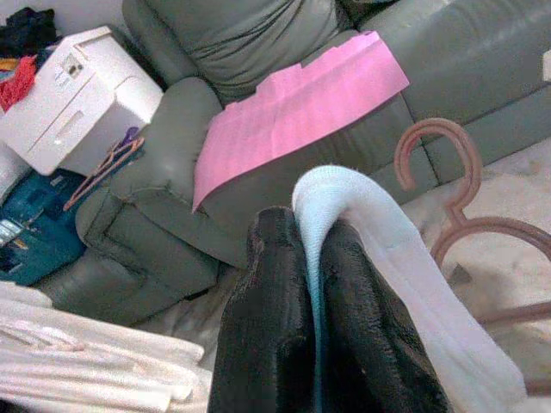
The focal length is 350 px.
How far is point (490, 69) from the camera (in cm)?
68.6
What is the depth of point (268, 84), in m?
1.024
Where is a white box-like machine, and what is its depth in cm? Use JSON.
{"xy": [78, 95], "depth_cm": 95.4}
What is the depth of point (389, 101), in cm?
68.9
